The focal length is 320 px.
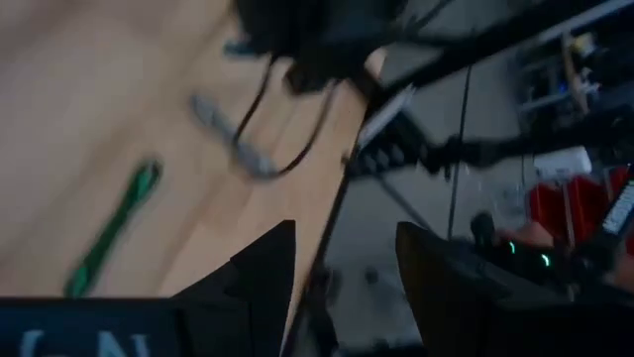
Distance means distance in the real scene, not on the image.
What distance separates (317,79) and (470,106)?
3777mm

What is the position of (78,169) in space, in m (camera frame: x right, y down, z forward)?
(-0.257, -0.013, 0.340)

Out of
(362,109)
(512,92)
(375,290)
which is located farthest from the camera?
(512,92)

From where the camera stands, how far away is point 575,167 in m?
3.935

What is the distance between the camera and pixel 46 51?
342mm

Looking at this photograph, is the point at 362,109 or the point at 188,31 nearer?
the point at 188,31

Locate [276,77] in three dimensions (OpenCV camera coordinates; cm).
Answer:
(-7.4, -18.2, 56.5)

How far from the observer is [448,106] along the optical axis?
10.939ft

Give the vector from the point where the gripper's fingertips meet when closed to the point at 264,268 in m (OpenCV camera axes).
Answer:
(-0.022, 0.000, -0.040)

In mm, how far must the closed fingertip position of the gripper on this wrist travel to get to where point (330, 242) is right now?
493

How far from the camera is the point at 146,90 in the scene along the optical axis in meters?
0.405

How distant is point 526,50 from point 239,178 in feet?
21.833

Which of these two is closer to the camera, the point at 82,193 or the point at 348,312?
the point at 82,193

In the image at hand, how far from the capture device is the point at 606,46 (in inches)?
177.07

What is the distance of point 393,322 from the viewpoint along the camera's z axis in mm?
2055

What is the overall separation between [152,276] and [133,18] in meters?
0.328

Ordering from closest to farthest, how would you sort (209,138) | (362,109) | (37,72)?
(37,72) → (209,138) → (362,109)

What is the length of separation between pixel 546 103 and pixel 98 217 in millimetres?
5723

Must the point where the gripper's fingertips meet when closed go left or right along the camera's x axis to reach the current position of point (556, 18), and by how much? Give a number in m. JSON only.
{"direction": "right", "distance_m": 0.344}

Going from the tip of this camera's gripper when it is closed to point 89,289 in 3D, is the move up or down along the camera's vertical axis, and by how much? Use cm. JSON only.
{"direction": "down", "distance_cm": 9.0}

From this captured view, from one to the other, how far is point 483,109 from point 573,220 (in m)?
1.594

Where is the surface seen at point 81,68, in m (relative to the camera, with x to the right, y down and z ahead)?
(-0.270, -0.128, 0.361)

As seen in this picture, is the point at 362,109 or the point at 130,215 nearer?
the point at 130,215

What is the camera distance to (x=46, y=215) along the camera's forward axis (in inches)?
12.34

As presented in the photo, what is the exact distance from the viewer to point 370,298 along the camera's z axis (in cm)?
196.3

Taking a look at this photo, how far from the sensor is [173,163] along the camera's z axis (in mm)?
410

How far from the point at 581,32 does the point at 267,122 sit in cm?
633.8
